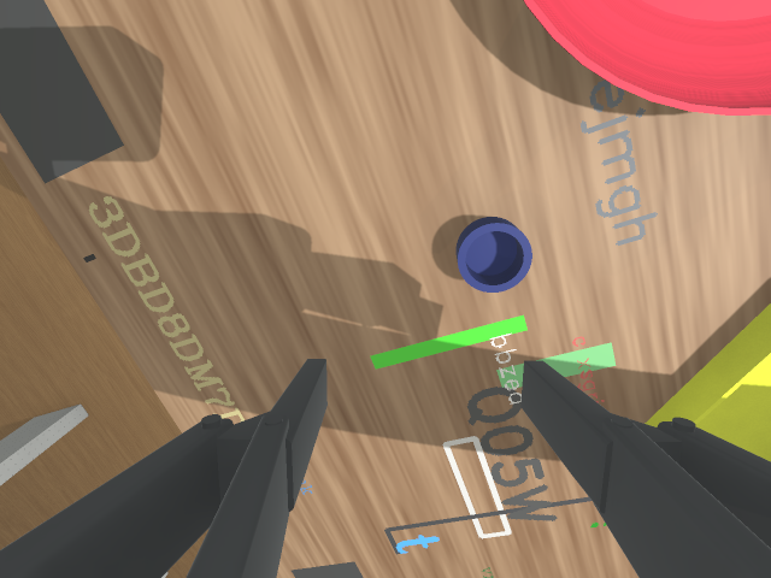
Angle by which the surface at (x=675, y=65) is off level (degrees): 31°
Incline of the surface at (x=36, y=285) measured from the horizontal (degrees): 0°
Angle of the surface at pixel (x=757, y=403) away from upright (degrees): 90°
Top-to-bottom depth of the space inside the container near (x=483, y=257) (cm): 1.3 centimetres
